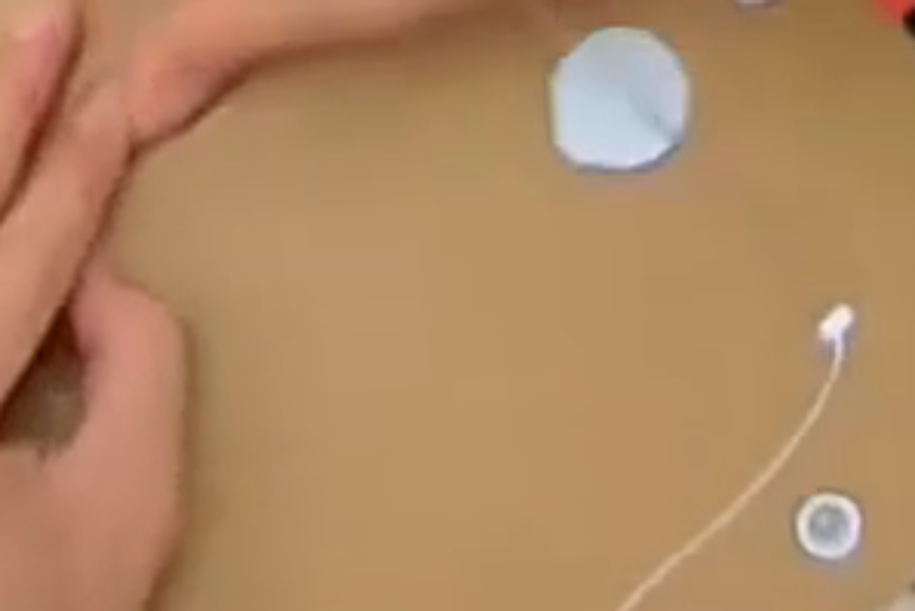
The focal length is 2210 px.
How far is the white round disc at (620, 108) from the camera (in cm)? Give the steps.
Edges: (619, 26), (619, 172)
Physical size ≈ 2.9 cm
Size in pixels = 172 - 26 = 146 px
Distance = focal length · physical size / size in pixels = 2210 · 2.9 / 146 = 43.9 cm
